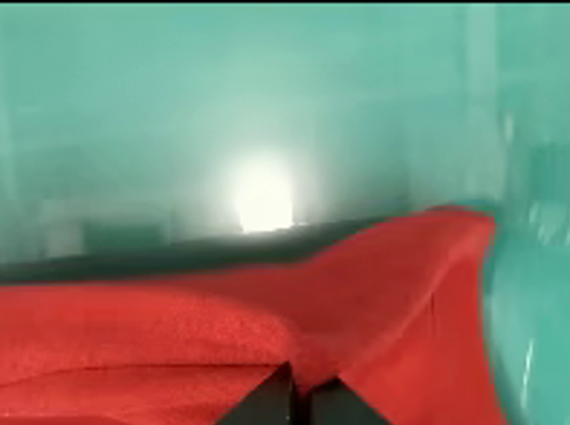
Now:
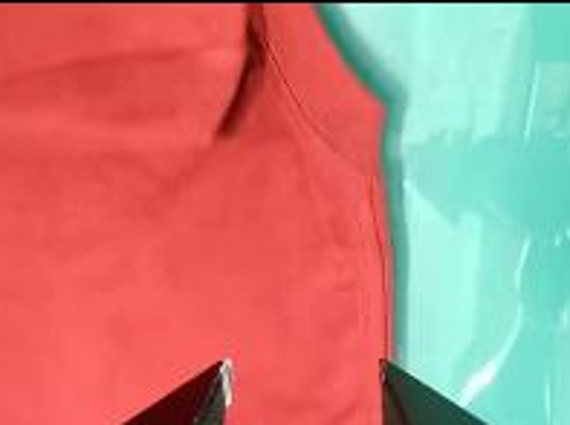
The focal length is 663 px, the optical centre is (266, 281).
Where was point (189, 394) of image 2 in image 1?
on the gripper
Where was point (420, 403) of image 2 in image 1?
on the gripper
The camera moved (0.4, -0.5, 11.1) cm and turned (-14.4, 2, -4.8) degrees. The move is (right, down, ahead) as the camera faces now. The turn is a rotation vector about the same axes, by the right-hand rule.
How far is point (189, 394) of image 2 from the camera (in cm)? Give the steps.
Same point in image 1: it moves with the camera, so can't triangulate
Depth by eye ≈ 14.3 cm
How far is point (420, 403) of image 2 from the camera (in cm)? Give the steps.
Same point in image 1: it moves with the camera, so can't triangulate
Depth by eye ≈ 14.4 cm
